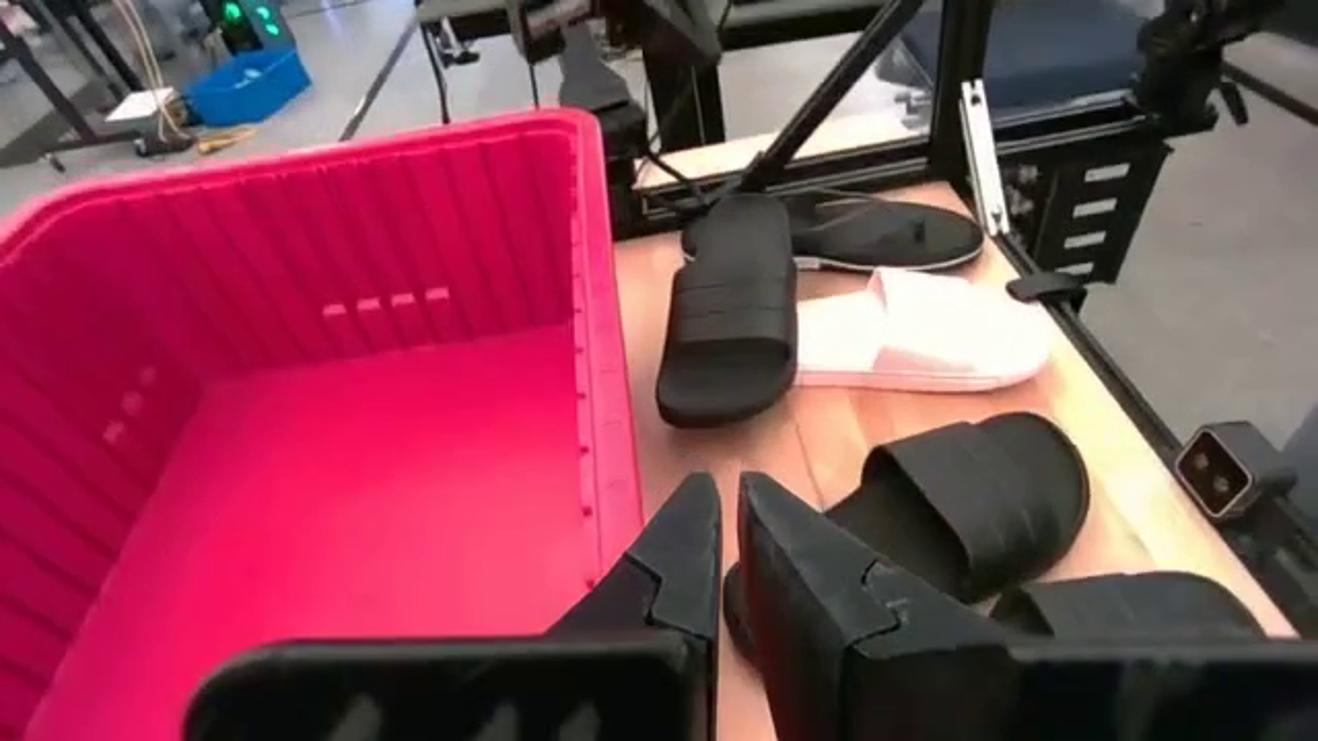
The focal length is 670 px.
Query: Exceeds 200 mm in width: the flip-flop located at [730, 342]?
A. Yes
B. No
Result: B. No
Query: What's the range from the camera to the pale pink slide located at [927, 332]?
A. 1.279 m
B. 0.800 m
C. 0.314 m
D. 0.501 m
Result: D. 0.501 m
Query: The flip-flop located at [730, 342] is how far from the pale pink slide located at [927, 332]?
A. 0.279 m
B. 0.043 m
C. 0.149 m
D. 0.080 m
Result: C. 0.149 m
